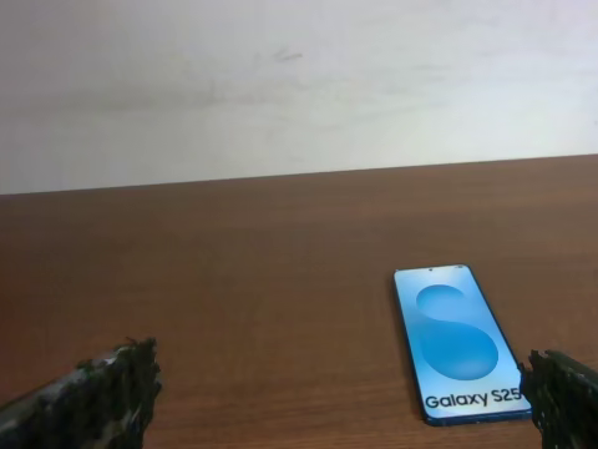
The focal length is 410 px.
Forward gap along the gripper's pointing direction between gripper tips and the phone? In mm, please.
158mm
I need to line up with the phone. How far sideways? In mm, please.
84mm right
